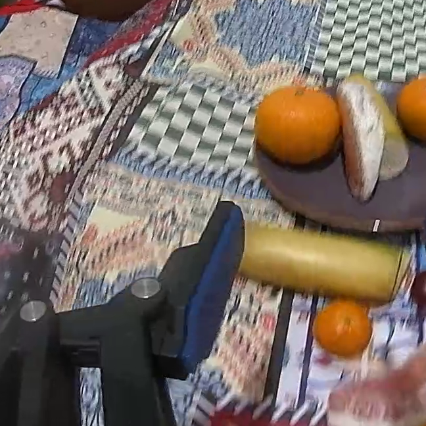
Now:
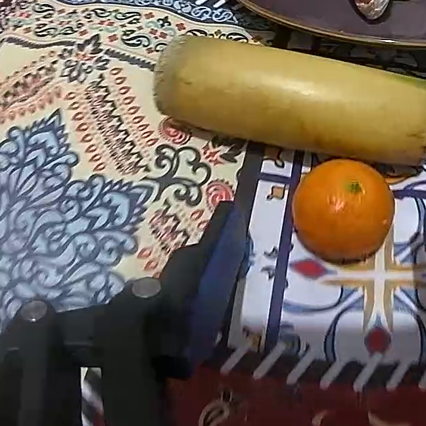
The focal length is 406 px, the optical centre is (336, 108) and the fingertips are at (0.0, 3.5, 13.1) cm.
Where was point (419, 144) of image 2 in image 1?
[388, 292]
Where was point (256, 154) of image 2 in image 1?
[288, 294]
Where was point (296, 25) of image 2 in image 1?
[312, 211]
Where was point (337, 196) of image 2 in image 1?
[339, 324]
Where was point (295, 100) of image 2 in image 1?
[313, 268]
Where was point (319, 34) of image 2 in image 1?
[327, 218]
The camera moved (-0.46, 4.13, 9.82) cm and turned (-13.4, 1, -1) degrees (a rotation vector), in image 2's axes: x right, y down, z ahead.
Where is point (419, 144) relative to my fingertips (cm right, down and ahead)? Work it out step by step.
Same point in image 1: (388, 292)
Lens distortion: too large to triangulate
Depth by eye ≈ 13.9 cm
Right of the camera = (x - centre x) * depth / focal length = (419 - 336) * 13.9 / 406 = 2.8 cm
Down from the camera = (y - centre y) * depth / focal length = (144 - 108) * 13.9 / 406 = 1.2 cm
Offset = (right, down, depth) - fingertips = (2.8, 1.2, 13.9) - (0.0, 3.5, 13.1) = (2.8, -2.3, 0.8) cm
Between the fingers? no
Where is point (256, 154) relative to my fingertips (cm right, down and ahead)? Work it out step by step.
Same point in image 1: (288, 294)
Lens distortion: too large to triangulate
Depth by eye ≈ 15.3 cm
Right of the camera = (x - centre x) * depth / focal length = (256 - 336) * 15.3 / 406 = -3.0 cm
Down from the camera = (y - centre y) * depth / focal length = (154 - 108) * 15.3 / 406 = 1.7 cm
Offset = (right, down, depth) - fingertips = (-3.0, 1.7, 15.3) - (0.0, 3.5, 13.1) = (-3.0, -1.8, 2.2) cm
Between the fingers? no
